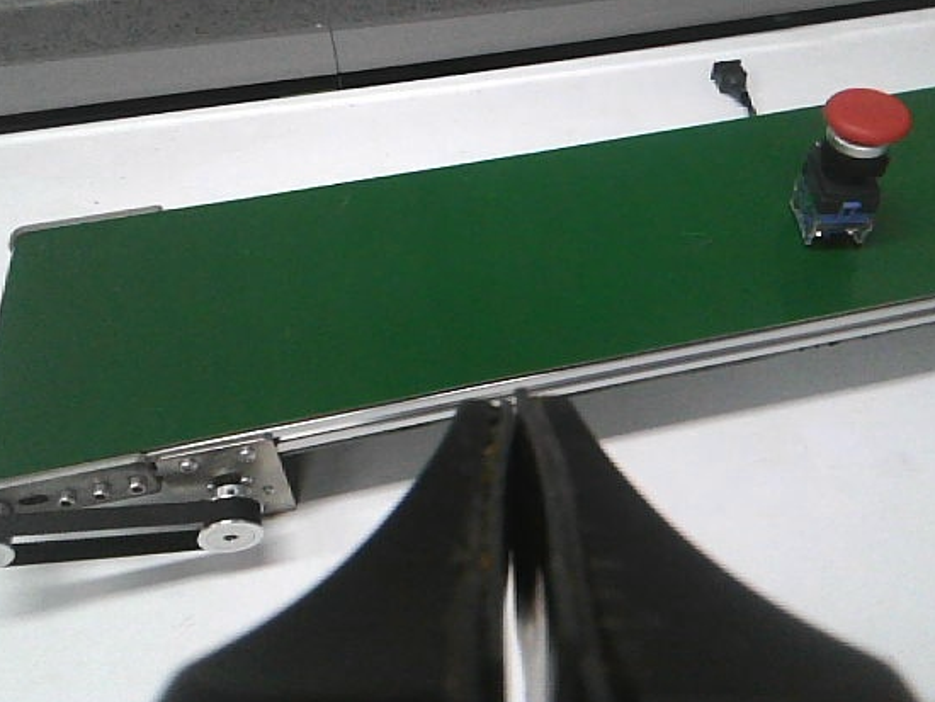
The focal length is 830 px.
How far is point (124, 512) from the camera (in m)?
0.35
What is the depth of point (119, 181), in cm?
56.9
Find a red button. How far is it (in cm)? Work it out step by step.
Location: (866, 116)
Edges: (825, 117), (910, 117)
Size in pixels = 910 − 825 = 85 px
True size ≈ 3.6 cm
Distance from the camera = focal length × true size / size in pixels = 830 × 3.6 / 85 = 35.2 cm
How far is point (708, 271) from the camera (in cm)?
41.6
